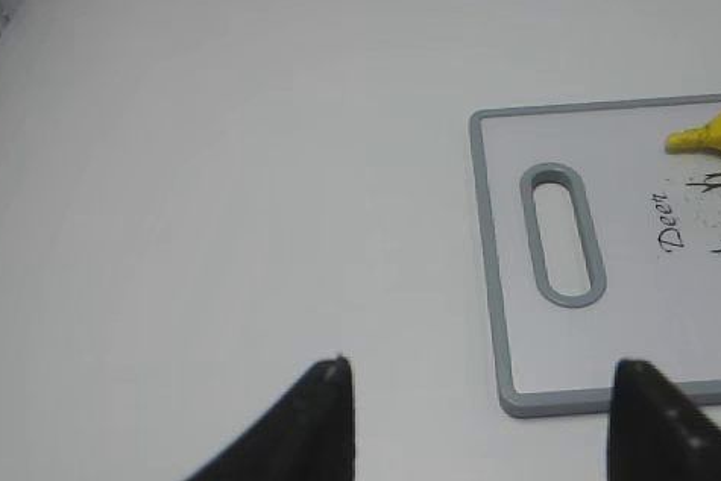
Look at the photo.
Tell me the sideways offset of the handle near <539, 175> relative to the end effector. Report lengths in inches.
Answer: About 1.7 in to the right.
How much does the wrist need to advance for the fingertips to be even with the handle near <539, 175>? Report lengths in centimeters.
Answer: 35.0 cm or so.
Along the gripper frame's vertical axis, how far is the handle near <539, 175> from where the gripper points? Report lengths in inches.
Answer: Shift 2.6 in down.
